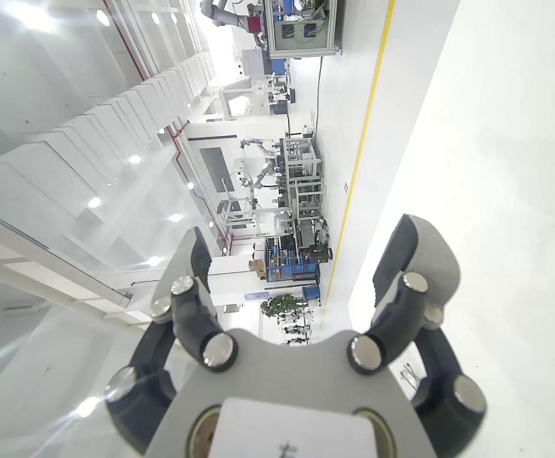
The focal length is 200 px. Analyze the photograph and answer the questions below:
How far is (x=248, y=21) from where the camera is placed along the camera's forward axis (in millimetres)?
2470

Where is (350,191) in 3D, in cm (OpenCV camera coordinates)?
(78.3, -31.2, 268.8)

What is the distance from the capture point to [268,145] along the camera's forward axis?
4512mm

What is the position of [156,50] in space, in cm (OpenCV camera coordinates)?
(-343.8, -406.8, 481.1)

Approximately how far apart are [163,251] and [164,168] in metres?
2.54

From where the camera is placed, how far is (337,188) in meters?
3.31

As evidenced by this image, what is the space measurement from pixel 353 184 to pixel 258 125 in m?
4.71

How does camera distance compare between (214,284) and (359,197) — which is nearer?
(359,197)

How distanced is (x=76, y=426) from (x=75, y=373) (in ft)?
3.17

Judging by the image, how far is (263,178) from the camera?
4606mm

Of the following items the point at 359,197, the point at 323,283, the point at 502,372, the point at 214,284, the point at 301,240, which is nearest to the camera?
the point at 502,372

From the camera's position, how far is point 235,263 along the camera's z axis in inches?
246.69

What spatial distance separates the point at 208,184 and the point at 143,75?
128.91 inches

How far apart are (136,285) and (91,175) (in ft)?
13.40

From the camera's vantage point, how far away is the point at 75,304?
4.45 m

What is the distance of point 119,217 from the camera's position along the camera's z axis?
13.755ft

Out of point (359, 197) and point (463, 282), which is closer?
point (463, 282)

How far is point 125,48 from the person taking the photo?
13.823 ft

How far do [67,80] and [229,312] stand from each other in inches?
294.35

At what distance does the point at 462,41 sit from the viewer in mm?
215

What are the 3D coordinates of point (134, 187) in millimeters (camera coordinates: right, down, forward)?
(-3777, -622, 4561)

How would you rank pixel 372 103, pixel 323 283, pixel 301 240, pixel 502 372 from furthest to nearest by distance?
1. pixel 323 283
2. pixel 301 240
3. pixel 372 103
4. pixel 502 372
